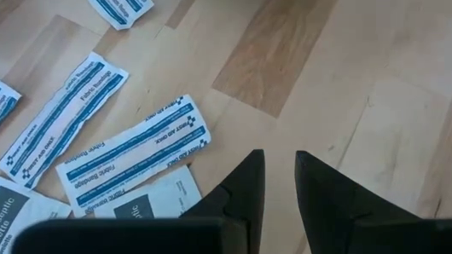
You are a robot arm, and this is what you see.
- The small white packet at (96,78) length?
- 88mm
